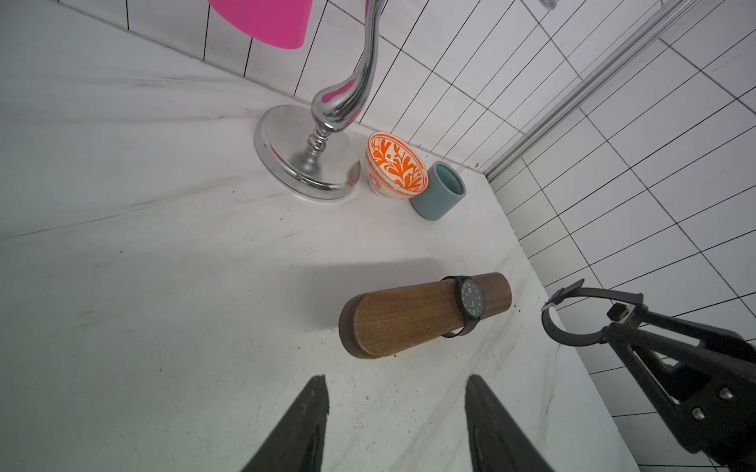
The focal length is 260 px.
(1) If the blue-grey cup and the black watch swapped places, would the blue-grey cup look smaller to the camera afterward?
Solution: no
(2) If a robot cleared objects in order of distance from the camera, nearest first, would the black watch be cleared before the blue-grey cup?
Solution: yes
